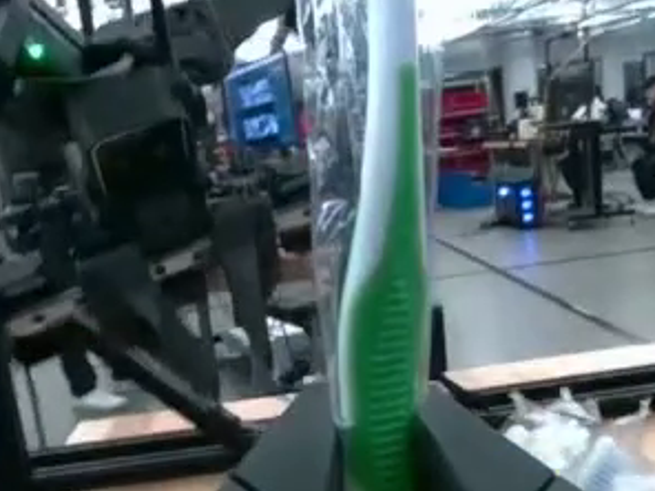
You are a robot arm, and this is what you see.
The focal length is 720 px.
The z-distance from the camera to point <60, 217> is 340 millimetres.
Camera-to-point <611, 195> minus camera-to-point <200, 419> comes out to 5357 millimetres.
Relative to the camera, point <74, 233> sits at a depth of 336 millimetres.
